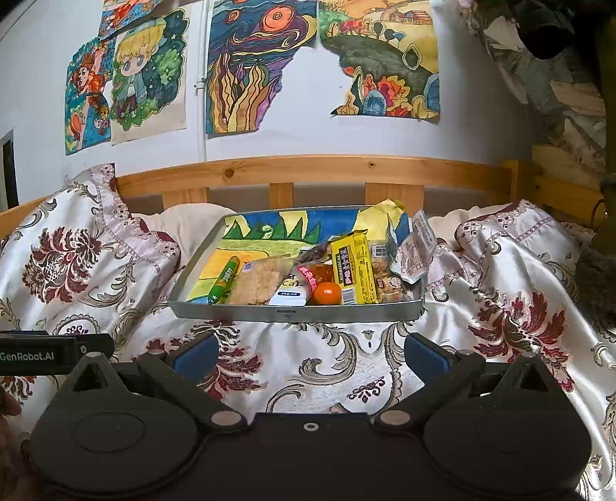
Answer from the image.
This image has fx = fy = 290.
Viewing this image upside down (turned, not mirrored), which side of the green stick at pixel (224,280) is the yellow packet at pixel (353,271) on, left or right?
Left.
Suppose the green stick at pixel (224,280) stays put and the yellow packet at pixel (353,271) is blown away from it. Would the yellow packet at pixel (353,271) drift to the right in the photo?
Yes.
